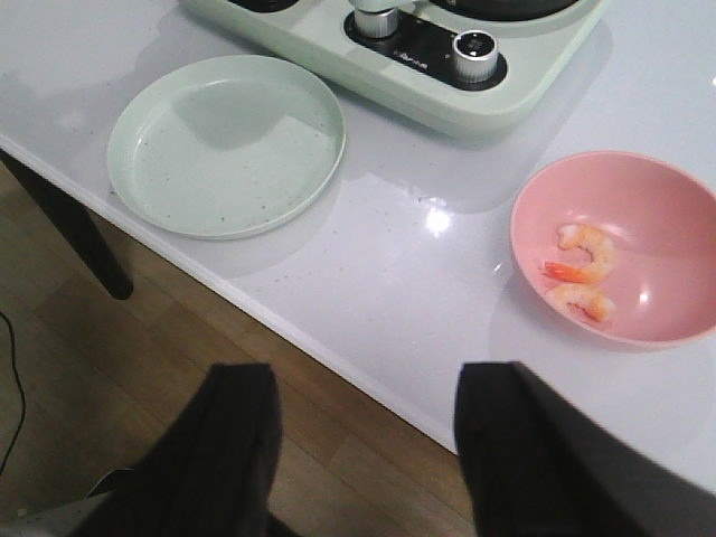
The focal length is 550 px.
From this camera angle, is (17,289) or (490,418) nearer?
(490,418)

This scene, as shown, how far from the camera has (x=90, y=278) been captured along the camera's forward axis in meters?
1.337

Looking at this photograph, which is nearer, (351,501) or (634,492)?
(634,492)

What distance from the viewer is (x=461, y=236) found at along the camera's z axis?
1.312 ft

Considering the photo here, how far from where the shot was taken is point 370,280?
0.385 metres

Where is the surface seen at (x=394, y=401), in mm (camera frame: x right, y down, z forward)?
(25, 91, 343)

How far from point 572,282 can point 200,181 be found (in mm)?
281

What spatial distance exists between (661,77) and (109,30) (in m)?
0.508

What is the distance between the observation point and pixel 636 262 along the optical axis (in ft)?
1.214

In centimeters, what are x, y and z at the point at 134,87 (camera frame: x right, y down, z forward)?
(-19.7, -15.0, 49.7)

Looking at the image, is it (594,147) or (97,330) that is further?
(97,330)

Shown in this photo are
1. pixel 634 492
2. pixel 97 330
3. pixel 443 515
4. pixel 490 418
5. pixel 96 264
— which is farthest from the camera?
pixel 97 330

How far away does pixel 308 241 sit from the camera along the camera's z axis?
1.321 feet

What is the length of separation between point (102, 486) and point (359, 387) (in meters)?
0.816

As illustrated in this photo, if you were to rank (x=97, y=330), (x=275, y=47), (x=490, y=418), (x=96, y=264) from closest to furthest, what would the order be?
(x=490, y=418), (x=275, y=47), (x=96, y=264), (x=97, y=330)

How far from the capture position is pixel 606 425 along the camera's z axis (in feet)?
1.079

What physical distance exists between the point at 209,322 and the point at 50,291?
41.1 centimetres

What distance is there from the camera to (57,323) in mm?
1284

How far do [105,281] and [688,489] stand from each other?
128.8 centimetres

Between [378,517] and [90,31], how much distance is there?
887mm

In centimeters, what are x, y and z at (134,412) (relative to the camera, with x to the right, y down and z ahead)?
(-46.2, 32.9, 116.4)

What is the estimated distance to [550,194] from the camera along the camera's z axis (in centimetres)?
36.3

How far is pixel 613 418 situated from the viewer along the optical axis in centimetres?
33.1
